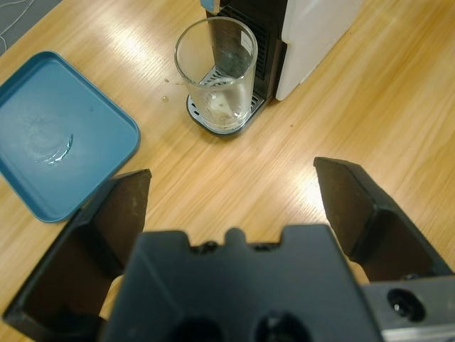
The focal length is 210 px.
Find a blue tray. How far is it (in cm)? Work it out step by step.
Location: (67, 138)
Edge pixels: (6, 179), (97, 90)
Size in the image = sqrt((97 - 6)^2 + (179 - 90)^2) = 127 px
Actual size ≈ 17.2 cm
Distance = focal length * actual size / size in the image = 210 * 17.2 / 127 = 28.4 cm
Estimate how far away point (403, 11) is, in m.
0.31
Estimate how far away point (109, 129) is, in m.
0.29
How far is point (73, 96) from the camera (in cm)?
30.3
